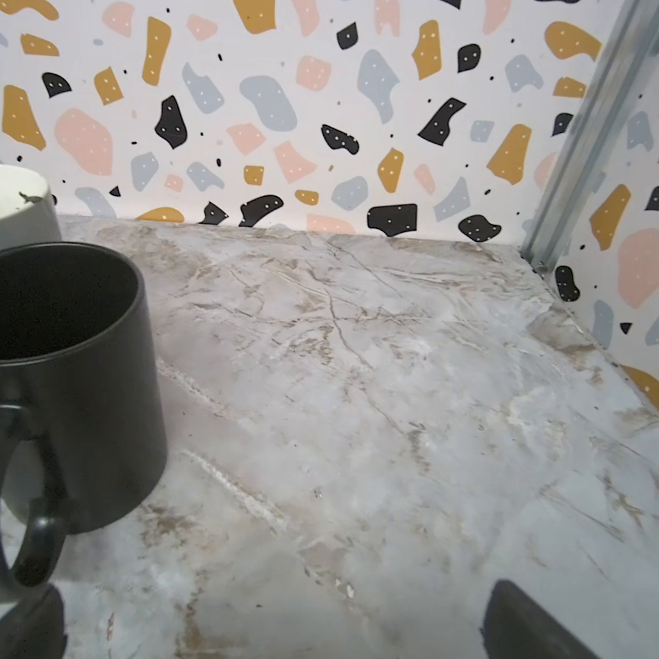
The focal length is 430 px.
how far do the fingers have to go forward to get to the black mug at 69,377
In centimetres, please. 7.1 centimetres
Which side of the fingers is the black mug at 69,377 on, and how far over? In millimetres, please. 70 millimetres left
